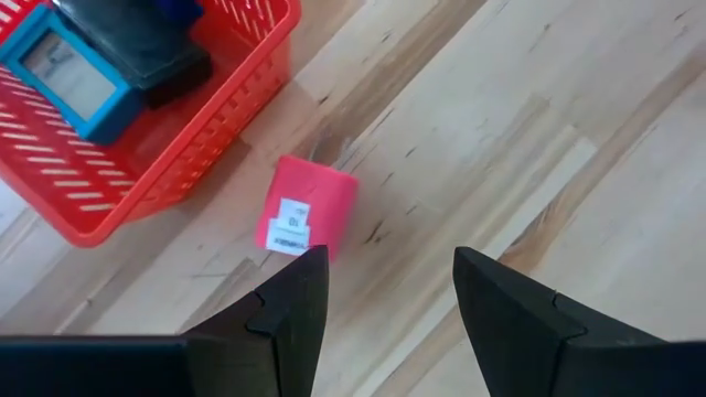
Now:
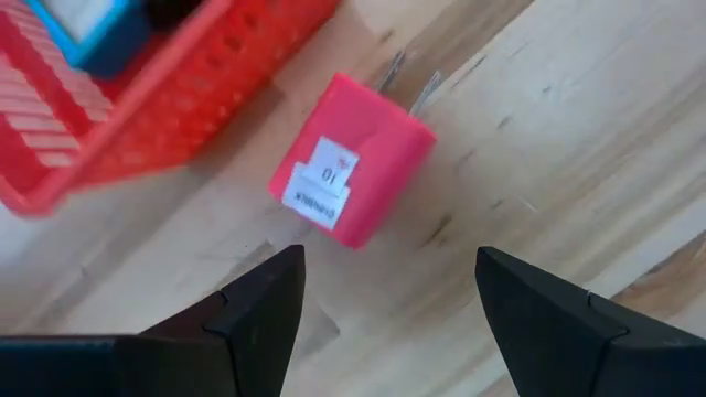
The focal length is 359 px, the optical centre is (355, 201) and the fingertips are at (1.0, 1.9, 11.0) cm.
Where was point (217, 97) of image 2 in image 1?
[205, 153]
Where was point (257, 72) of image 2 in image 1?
[231, 132]
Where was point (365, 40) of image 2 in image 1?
[308, 103]
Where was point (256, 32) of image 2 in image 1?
[234, 108]
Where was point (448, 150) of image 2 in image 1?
[376, 174]
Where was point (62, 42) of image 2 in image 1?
[73, 120]
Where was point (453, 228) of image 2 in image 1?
[383, 230]
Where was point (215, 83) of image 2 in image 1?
[205, 144]
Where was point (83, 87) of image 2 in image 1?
[91, 153]
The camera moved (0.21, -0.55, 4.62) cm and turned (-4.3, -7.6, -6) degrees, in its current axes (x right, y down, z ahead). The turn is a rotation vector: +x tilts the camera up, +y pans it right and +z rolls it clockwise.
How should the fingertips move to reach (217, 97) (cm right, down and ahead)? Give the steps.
In image 1: (205, 153)
Lens distortion: small
Corrected for the turn = (205, 153) rotated by (4.3, 7.6, 6) degrees = (263, 115)
Parallax in x = 263 − 217 = 46 px
Pixels from centre = 263 − 355 = -92 px
Depth = (focal length × move right − pixels from centre × move ahead) / parallax = (359 × 0.21 − (-92) × 4.62) / 46 = (75.39 − (-425.04)) / 46 = 500.43 / 46 = 10.9 cm
Right of the camera = (x − centre x) × depth / focal length = (217 − 355) × 10.9 / 359 = -4.2 cm
Down from the camera = (y − centre y) × depth / focal length = (97 − 201) × 10.9 / 359 = -3.2 cm
Offset = (right, down, depth) − fingertips = (-4.2, -3.2, 10.9) − (1.0, 1.9, 11.0) = (-5.2, -5.1, -0.1) cm
Between the fingers? no
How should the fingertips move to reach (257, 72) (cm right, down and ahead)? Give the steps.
In image 1: (231, 132)
Lens distortion: small
Corrected for the turn = (231, 132) rotated by (4.3, 7.6, 6) degrees = (289, 97)
Parallax in x = 289 − 257 = 32 px
Pixels from centre = 289 − 355 = -66 px
Depth = (focal length × move right − pixels from centre × move ahead) / parallax = (359 × 0.21 − (-66) × 4.62) / 32 = (75.39 − (-304.92)) / 32 = 380.31 / 32 = 11.9 cm
Right of the camera = (x − centre x) × depth / focal length = (257 − 355) × 11.9 / 359 = -3.2 cm
Down from the camera = (y − centre y) × depth / focal length = (72 − 201) × 11.9 / 359 = -4.3 cm
Offset = (right, down, depth) − fingertips = (-3.2, -4.3, 11.9) − (1.0, 1.9, 11.0) = (-4.2, -6.2, 0.9) cm
Between the fingers? no
